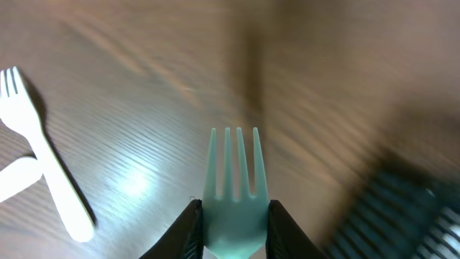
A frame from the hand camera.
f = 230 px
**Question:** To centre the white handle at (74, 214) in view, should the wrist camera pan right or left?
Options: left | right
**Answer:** left

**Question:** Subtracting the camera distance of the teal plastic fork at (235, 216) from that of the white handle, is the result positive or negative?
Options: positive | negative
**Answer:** positive

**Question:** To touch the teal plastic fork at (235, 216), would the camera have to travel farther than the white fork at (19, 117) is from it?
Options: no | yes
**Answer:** no

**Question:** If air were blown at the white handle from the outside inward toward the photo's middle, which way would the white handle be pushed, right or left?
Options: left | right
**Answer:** right

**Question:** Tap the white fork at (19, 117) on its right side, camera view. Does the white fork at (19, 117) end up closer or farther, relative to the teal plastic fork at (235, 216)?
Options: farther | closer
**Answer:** farther

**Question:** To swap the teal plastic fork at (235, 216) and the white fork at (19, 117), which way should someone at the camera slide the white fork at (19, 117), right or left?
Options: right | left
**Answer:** right

